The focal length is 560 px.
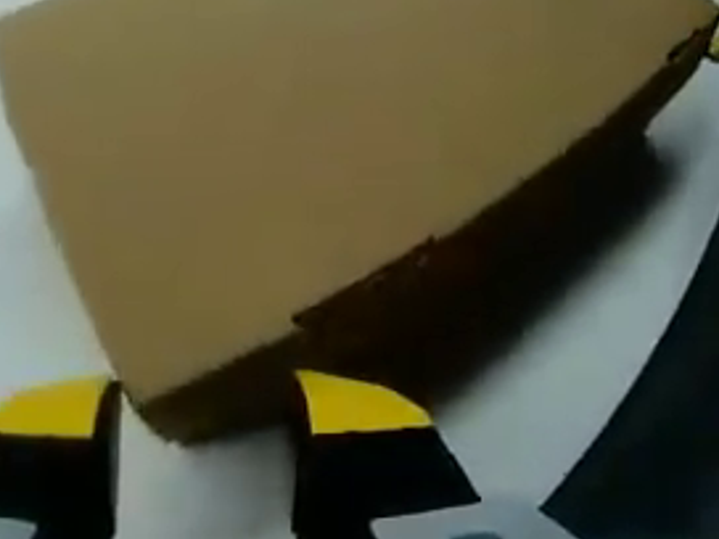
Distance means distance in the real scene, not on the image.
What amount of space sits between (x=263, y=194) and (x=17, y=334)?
138 mm

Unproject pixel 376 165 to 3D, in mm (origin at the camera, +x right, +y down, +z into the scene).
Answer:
(5, -27, 143)

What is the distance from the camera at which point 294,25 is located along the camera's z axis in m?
0.162

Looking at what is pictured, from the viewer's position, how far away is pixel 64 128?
13.4 cm

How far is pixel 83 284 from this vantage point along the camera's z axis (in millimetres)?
117

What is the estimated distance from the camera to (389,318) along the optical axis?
163mm

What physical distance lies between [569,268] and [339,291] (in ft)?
0.524

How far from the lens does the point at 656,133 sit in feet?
0.978

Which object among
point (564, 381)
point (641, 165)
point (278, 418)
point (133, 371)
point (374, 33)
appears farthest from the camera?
point (641, 165)

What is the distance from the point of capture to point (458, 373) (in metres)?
0.220

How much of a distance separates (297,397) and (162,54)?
109 millimetres

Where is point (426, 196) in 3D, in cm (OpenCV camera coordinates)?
(1.7, -1.8, 14.0)

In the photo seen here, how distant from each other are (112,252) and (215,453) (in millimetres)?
102

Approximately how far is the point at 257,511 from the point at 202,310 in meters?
0.104

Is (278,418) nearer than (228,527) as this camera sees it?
No

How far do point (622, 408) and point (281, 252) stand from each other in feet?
0.589

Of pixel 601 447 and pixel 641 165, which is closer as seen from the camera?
pixel 601 447

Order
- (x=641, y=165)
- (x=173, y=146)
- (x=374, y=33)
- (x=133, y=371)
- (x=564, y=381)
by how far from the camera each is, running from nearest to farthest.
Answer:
1. (x=133, y=371)
2. (x=173, y=146)
3. (x=374, y=33)
4. (x=564, y=381)
5. (x=641, y=165)

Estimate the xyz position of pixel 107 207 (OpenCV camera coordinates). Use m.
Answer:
(-0.061, -0.014, 0.126)

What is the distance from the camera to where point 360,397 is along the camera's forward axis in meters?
0.109

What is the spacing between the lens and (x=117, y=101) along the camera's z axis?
140mm

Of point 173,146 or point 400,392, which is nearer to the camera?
point 173,146

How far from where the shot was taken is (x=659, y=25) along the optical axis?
203 millimetres
